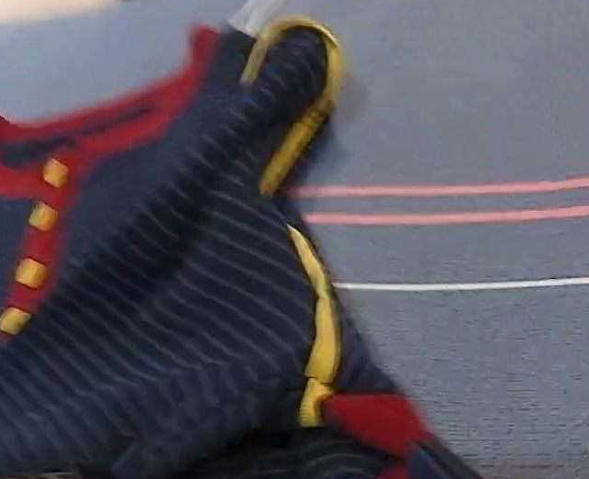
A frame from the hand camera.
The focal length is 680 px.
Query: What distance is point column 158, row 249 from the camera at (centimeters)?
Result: 25.6
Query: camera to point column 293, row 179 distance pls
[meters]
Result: 0.283
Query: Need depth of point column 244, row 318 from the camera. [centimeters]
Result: 22.8
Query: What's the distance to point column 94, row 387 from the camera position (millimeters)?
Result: 237
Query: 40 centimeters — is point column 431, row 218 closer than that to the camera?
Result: Yes
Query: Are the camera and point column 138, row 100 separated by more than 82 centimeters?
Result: No
